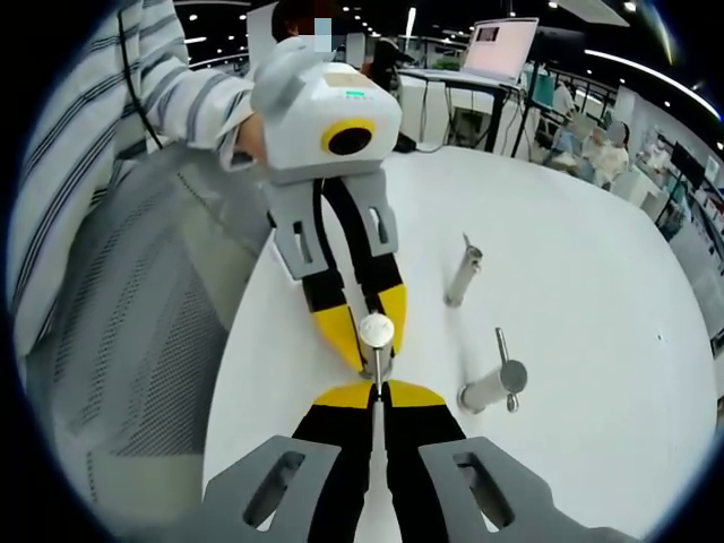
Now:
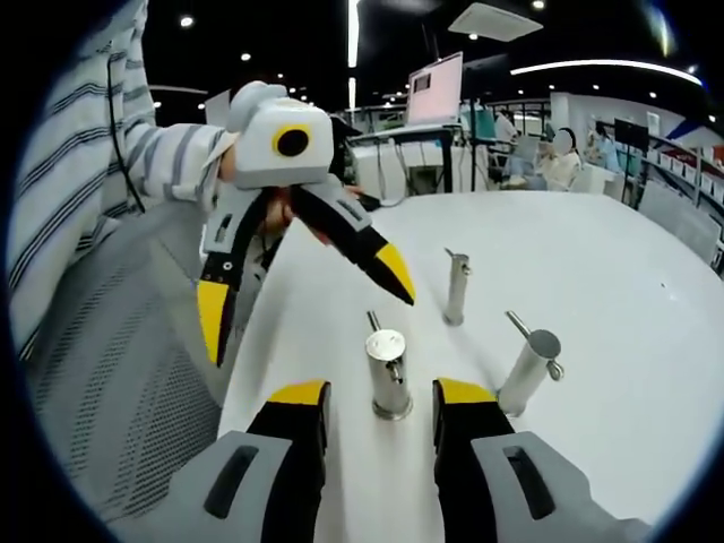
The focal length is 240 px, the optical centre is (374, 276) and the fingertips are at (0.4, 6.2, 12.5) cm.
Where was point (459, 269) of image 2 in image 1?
[470, 262]
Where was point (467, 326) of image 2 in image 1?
[462, 312]
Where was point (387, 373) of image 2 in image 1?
[373, 353]
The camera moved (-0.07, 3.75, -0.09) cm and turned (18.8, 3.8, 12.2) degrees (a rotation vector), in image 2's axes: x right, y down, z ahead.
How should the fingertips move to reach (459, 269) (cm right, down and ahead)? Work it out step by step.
In image 1: (470, 262)
Lens distortion: small
With the camera's turn undone = (470, 262) rotated by (-18.8, -3.8, -12.2) degrees = (457, 322)
Disparity in y = 322 − 269 = 53 px
Pixels from centre = 322 − 276 = 46 px
Depth = (focal length × move down − pixels from centre × move ahead) / disparity = (240 × 3.75 − 46 × (-0.09)) / 53 = (900 − (-4.14)) / 53 = 904.14 / 53 = 17.1 cm
Right of the camera ≈ 6.4 cm
Down from the camera ≈ -0.5 cm
Offset = (right, down, depth) − fingertips = (6.4, -0.5, 17.1) − (0.4, 6.2, 12.5) = (6.0, -6.7, 4.6) cm
If I closed now, would that point be between the fingertips? no
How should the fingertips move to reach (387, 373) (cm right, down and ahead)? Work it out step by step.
In image 1: (373, 353)
Lens distortion: small
With the camera's turn undone = (373, 353) rotated by (-18.8, -3.8, -12.2) degrees = (384, 453)
Disparity in y = 453 − 373 = 80 px
Pixels from centre = 453 − 276 = 177 px
Depth = (focal length × move down − pixels from centre × move ahead) / disparity = (240 × 3.75 − 177 × (-0.09)) / 80 = (900 − (-15.93)) / 80 = 915.93 / 80 = 11.4 cm
Right of the camera ≈ 0.7 cm
Down from the camera ≈ 4.9 cm
Offset = (right, down, depth) − fingertips = (0.7, 4.9, 11.4) − (0.4, 6.2, 12.5) = (0.3, -1.3, -1.1) cm
If I closed now, would that point be between the fingertips? maybe
